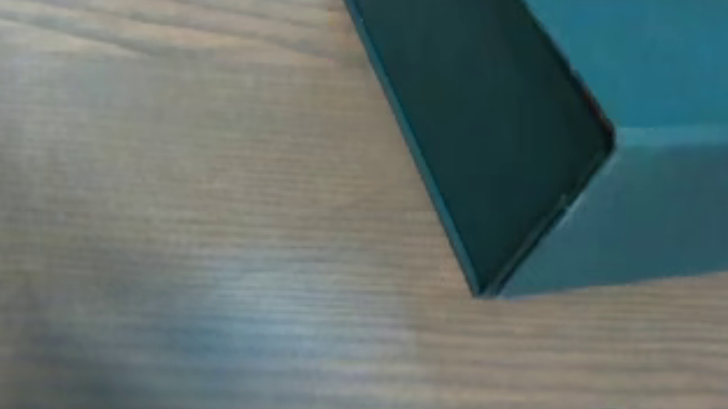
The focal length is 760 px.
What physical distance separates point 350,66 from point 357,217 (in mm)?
81

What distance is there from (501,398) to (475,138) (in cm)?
8.5

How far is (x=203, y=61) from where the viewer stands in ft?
0.998

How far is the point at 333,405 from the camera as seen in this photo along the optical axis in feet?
0.762

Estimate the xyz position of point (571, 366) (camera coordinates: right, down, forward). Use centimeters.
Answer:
(6.7, 5.4, 27.0)

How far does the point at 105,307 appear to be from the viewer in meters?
0.226

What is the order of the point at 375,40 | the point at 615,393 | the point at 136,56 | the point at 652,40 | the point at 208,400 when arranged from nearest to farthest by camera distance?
the point at 208,400, the point at 652,40, the point at 615,393, the point at 136,56, the point at 375,40

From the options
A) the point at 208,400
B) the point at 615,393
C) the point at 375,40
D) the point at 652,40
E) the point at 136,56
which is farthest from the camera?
the point at 375,40

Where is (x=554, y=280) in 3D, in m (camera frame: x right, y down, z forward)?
(0.062, 0.025, 0.271)

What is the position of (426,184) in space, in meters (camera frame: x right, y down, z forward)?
(0.022, -0.008, 0.297)

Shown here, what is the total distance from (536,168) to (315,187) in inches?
3.18

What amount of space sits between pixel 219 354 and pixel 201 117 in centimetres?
9.9

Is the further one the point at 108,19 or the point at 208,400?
the point at 108,19

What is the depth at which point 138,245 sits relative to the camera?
24.3cm

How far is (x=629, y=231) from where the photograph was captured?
0.254 meters

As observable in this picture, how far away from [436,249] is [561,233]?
54 millimetres

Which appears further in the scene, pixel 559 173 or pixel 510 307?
pixel 510 307

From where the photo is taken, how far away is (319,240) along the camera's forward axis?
26.8 centimetres

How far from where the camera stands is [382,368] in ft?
0.806

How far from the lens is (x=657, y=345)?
0.942 ft

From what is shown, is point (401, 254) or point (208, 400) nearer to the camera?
point (208, 400)

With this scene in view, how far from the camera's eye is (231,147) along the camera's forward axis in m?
0.281

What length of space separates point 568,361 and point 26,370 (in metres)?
0.176
